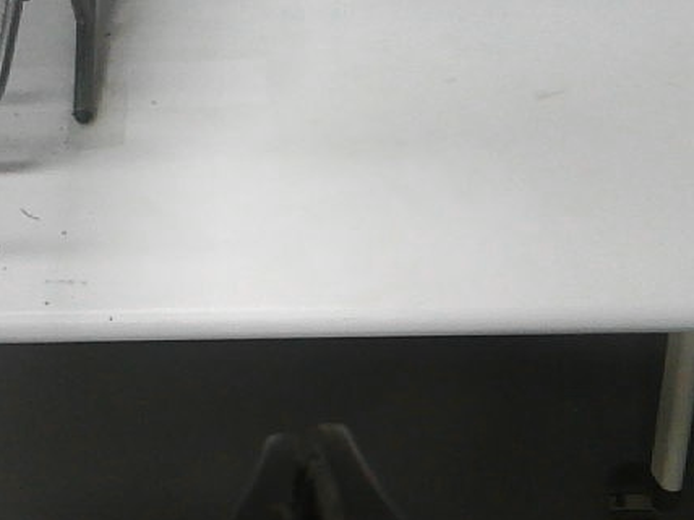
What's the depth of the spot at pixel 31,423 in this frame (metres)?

Approx. 1.075 m

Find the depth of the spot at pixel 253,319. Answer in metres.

Approx. 0.377 m

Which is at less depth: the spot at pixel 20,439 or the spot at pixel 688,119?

The spot at pixel 688,119

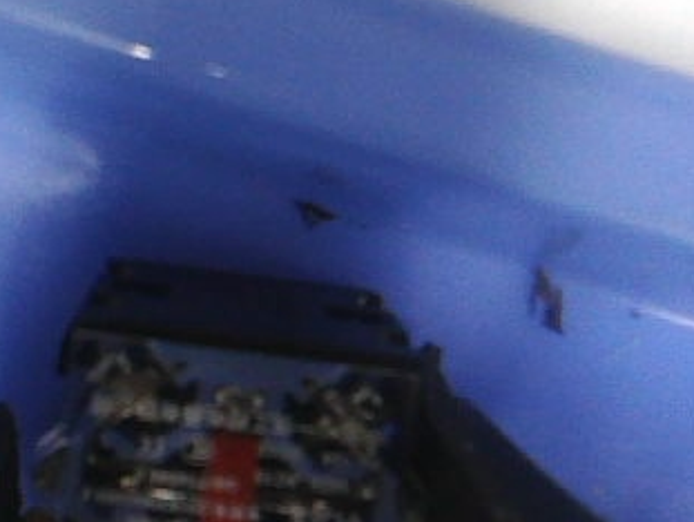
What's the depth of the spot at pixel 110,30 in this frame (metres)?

Approx. 0.095 m

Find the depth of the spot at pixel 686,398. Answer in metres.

Approx. 0.139 m

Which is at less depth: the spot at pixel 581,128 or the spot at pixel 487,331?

The spot at pixel 581,128

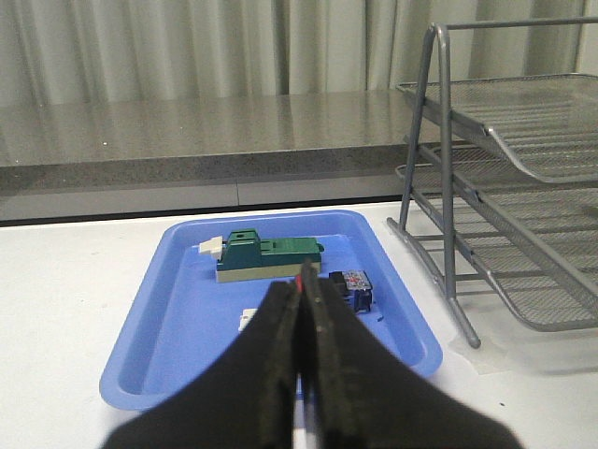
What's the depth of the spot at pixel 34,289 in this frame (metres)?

Approx. 0.534 m

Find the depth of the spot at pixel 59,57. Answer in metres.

Approx. 1.242 m

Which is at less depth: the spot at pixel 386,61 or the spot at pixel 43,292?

The spot at pixel 43,292

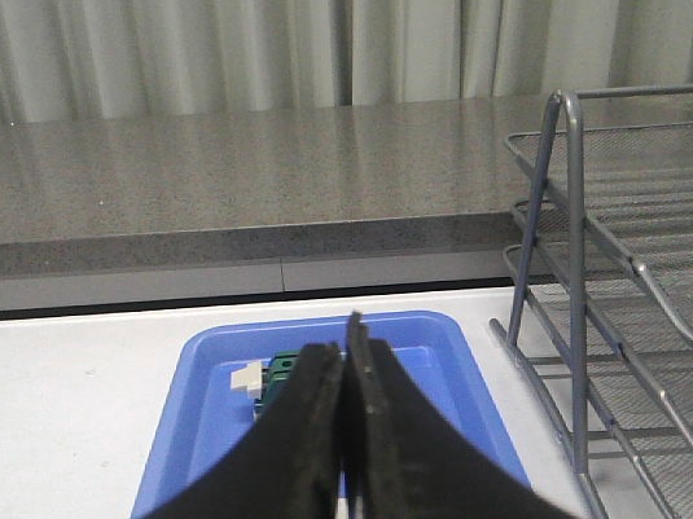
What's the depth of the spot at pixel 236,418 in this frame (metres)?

Approx. 0.548 m

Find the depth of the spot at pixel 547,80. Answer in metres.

Approx. 1.344 m

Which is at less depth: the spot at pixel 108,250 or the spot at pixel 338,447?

The spot at pixel 338,447

